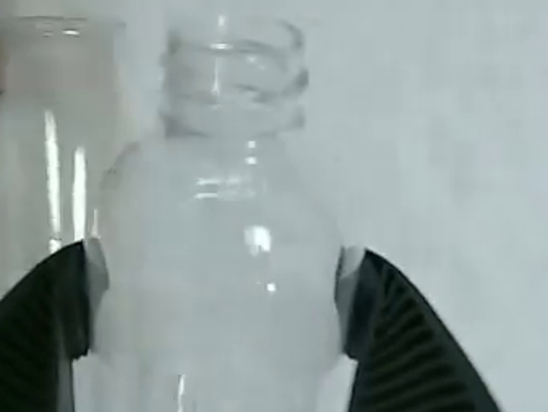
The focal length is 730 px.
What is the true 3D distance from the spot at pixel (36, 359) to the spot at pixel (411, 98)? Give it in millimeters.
Approx. 154 millimeters.
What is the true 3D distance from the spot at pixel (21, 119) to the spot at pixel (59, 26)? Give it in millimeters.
Approx. 31 millimeters.
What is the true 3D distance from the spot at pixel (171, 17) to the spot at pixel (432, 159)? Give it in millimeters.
Approx. 91 millimeters.
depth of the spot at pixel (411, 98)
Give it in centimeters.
Approx. 22.7 centimeters.
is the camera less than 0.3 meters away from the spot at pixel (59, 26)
Yes.
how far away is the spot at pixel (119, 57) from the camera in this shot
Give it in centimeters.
Approx. 21.8 centimeters.
